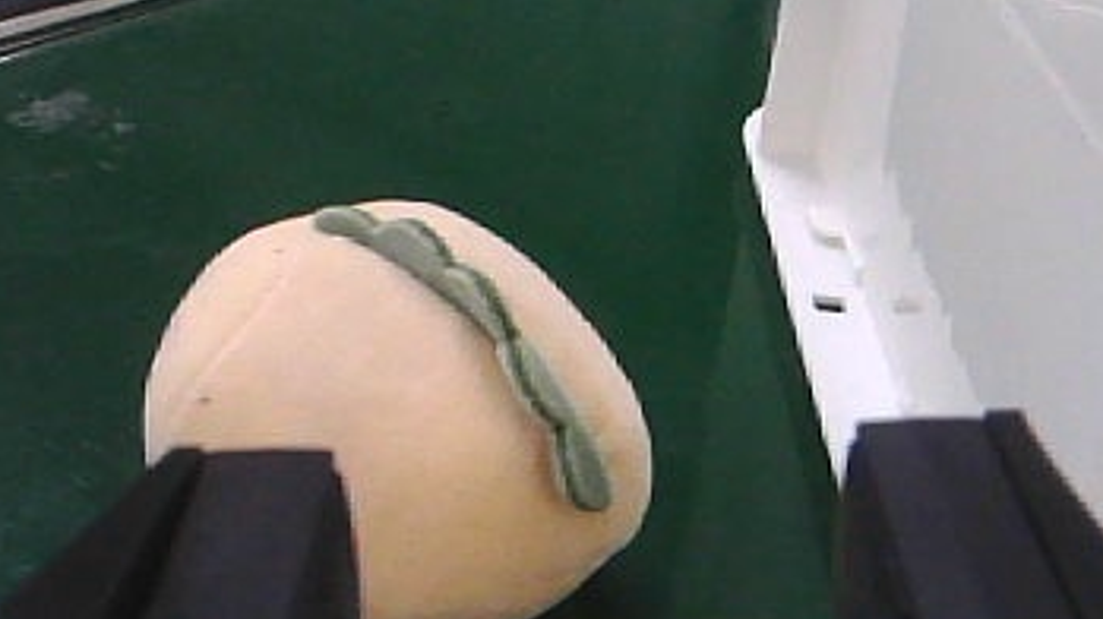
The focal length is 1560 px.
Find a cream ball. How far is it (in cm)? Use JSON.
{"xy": [390, 424], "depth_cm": 28.1}
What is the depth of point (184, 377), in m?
0.302
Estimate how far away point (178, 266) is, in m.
0.381
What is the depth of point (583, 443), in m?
0.286
